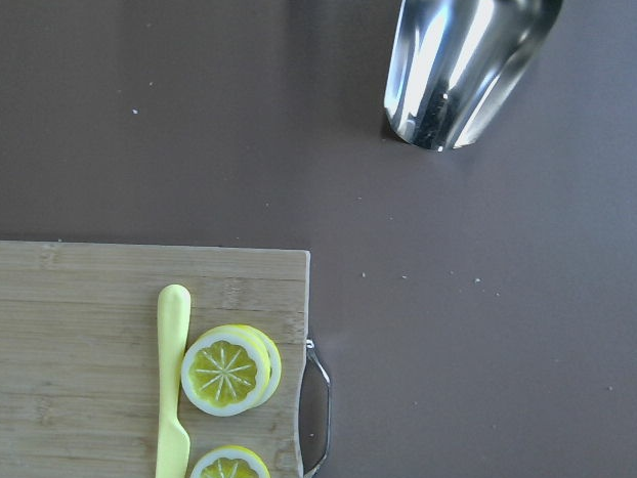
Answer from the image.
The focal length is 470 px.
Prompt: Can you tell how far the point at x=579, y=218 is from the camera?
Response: From the lens, the point at x=579, y=218 is about 334 millimetres away.

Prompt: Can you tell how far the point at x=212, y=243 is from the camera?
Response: From the lens, the point at x=212, y=243 is about 349 millimetres away.

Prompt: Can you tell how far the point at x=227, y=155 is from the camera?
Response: From the lens, the point at x=227, y=155 is about 347 millimetres away.

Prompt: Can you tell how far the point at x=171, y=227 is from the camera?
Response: From the lens, the point at x=171, y=227 is about 350 millimetres away.

